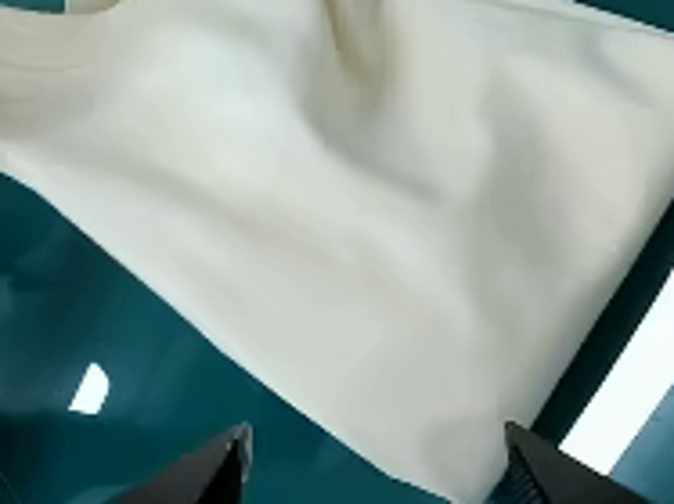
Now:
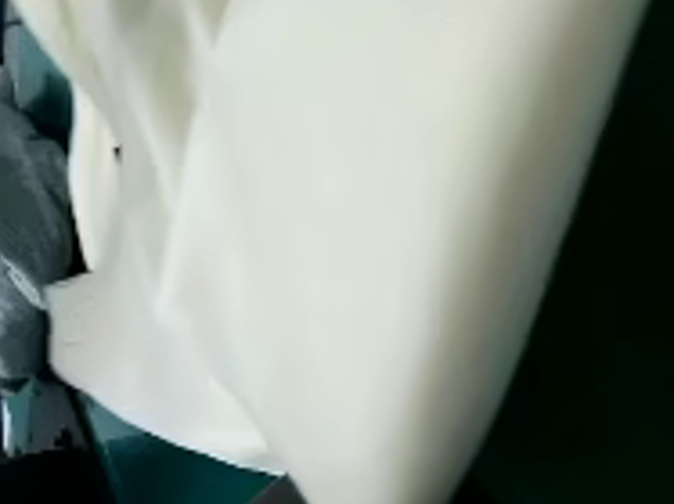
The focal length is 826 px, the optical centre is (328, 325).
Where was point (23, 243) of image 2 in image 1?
out of view
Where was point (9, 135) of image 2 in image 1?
out of view
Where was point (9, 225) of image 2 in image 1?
out of view
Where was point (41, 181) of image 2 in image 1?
out of view
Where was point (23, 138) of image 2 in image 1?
out of view
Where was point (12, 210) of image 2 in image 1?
out of view
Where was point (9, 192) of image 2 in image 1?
out of view
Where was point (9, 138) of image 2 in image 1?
out of view
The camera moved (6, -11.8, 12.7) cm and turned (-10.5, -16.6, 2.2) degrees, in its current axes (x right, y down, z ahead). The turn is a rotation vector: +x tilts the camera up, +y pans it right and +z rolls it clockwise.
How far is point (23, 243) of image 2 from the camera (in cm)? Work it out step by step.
Match in image 1: out of view, so can't triangulate
Depth: about 47.9 cm
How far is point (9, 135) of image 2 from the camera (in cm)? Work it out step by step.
Match in image 1: out of view, so can't triangulate
Depth: about 49.0 cm
